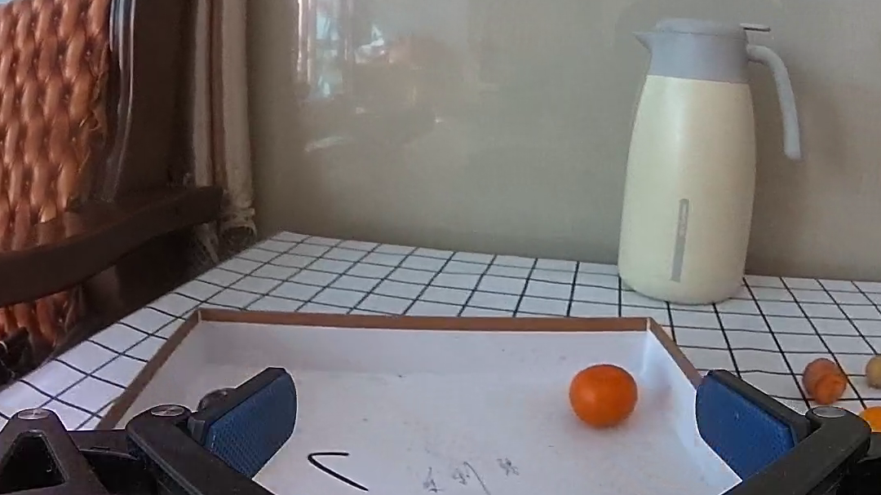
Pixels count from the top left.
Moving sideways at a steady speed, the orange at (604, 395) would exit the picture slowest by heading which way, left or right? left
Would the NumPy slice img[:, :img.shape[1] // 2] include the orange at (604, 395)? no
